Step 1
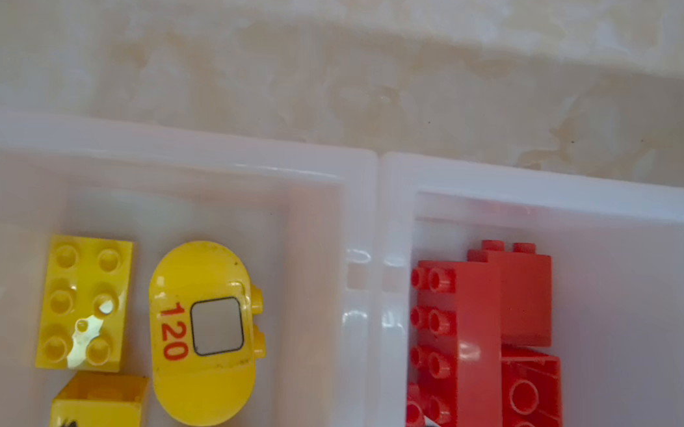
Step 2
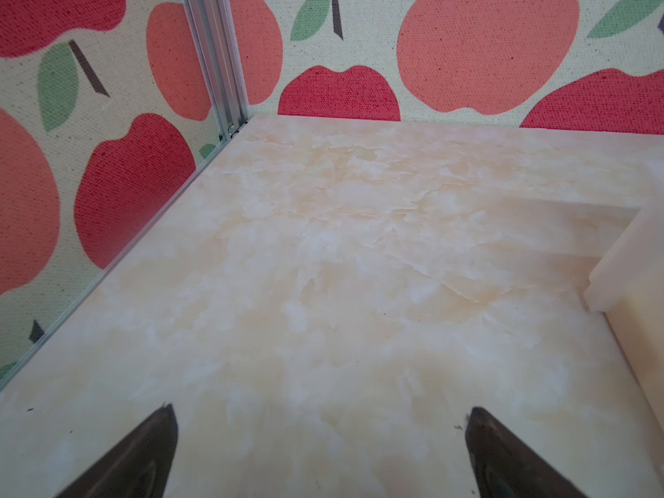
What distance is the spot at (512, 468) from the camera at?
2.9 inches

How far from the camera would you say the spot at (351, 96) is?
16.8 inches

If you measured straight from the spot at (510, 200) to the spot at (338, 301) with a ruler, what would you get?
7.3 inches

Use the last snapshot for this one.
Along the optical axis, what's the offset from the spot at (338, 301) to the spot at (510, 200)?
2.7 inches

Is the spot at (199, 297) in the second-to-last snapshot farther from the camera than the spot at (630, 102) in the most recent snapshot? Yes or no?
no

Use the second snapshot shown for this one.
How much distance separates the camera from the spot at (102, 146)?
11.0 inches

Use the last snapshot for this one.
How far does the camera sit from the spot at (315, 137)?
14.7 inches

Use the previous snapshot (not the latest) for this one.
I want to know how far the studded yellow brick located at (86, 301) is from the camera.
6.1 inches

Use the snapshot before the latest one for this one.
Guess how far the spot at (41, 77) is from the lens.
6.7 inches

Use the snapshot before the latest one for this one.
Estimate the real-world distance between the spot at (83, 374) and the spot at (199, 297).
2.4 inches

